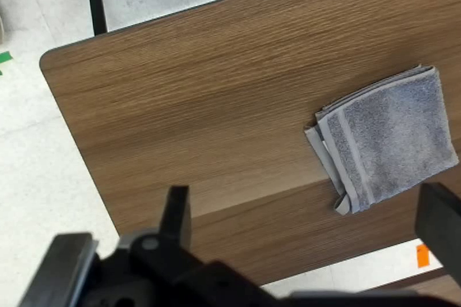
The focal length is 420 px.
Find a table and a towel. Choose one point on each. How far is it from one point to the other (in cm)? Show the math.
Table: at (211, 100), depth ≈ 56.7 cm
Towel: at (392, 131), depth ≈ 61.8 cm
Gap in the image plane ≈ 26.5 cm
Depth gap = 61.8 - 56.7 = 5.1 cm
Total distance = sqrt(gap in the image plane^2 + depth gap^2) = sqrt(26.5^2 + 5.1^2) = 27.0 cm
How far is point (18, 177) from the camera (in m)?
1.289
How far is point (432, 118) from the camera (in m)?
0.613
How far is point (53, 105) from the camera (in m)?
1.201
